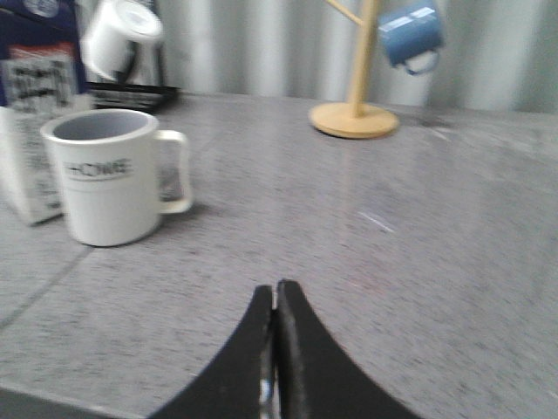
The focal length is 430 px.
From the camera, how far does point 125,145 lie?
32.2 centimetres

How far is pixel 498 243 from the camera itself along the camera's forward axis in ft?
1.207

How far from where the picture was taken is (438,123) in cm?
64.2

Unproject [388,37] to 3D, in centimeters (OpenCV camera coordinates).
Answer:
(14.0, -20.3, 54.1)

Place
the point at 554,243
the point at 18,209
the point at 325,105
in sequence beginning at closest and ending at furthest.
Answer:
the point at 554,243
the point at 18,209
the point at 325,105

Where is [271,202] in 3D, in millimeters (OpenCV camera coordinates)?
(-5, 3, 429)

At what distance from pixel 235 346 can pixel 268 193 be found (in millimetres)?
368

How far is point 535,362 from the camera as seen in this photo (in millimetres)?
259

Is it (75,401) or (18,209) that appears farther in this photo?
(18,209)

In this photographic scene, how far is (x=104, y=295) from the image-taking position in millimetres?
310

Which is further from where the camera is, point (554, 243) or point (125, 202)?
point (554, 243)

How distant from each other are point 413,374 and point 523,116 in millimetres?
567

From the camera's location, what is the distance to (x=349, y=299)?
30.6 cm

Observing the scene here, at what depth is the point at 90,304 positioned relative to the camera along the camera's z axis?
0.302m

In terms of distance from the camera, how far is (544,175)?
0.485 meters

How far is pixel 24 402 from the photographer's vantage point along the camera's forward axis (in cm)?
24.3

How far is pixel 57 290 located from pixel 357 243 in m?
0.236

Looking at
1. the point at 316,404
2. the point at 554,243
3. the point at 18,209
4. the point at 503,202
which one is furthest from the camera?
the point at 503,202

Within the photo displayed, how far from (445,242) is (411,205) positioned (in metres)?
0.063

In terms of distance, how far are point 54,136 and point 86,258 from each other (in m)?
0.099

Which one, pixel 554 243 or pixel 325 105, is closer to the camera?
pixel 554 243

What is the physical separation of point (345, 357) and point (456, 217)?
362 millimetres

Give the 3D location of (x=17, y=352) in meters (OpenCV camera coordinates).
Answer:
(-0.158, 0.093, 0.265)
